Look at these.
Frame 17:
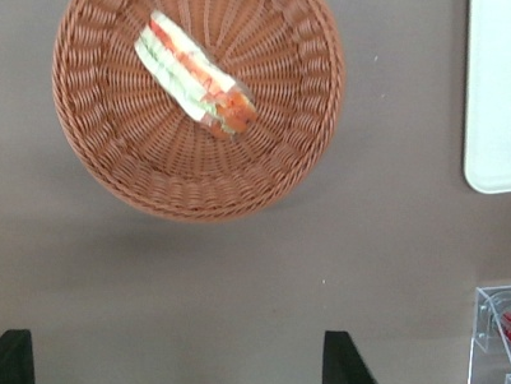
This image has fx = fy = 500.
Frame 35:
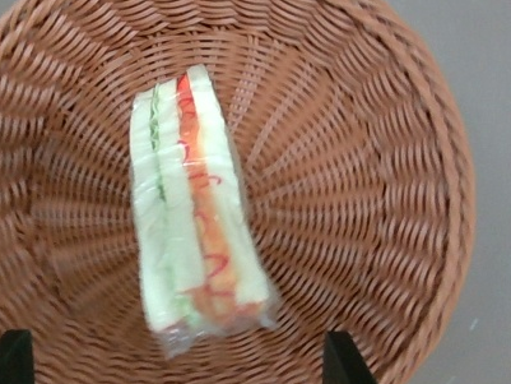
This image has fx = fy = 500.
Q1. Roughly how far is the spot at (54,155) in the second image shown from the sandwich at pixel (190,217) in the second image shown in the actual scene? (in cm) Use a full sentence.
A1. From the spot at (54,155) in the second image shown to the sandwich at pixel (190,217) in the second image shown it is 13.5 centimetres.

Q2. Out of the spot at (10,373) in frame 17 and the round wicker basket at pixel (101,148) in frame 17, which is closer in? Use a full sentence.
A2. Comparing the spot at (10,373) in frame 17 with the round wicker basket at pixel (101,148) in frame 17, the nearer to the camera is the spot at (10,373) in frame 17.

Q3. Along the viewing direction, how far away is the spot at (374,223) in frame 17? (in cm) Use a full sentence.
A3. As far as I can tell, the spot at (374,223) in frame 17 is 61.3 centimetres from the camera.

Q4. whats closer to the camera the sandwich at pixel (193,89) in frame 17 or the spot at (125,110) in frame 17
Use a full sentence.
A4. Depth-wise, of the sandwich at pixel (193,89) in frame 17 and the spot at (125,110) in frame 17, the nearer is the sandwich at pixel (193,89) in frame 17.

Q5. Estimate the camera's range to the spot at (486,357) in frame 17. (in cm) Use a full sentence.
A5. As far as I can tell, the spot at (486,357) in frame 17 is 68.2 centimetres from the camera.

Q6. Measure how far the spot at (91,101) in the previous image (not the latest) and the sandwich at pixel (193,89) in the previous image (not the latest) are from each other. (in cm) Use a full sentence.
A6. The 3D distance between the spot at (91,101) in the previous image (not the latest) and the sandwich at pixel (193,89) in the previous image (not the latest) comes to 14.7 centimetres.

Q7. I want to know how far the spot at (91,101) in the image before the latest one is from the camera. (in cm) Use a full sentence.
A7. The z-distance from the camera to the spot at (91,101) in the image before the latest one is 51.6 centimetres.

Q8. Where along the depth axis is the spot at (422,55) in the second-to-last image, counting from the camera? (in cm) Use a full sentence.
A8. From where the picture was taken, the spot at (422,55) in the second-to-last image is about 55.9 centimetres away.

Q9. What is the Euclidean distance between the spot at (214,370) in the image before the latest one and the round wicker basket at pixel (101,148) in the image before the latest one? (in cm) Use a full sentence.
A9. distance from the spot at (214,370) in the image before the latest one to the round wicker basket at pixel (101,148) in the image before the latest one is roughly 33.3 centimetres

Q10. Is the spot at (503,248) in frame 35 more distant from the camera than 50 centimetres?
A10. no

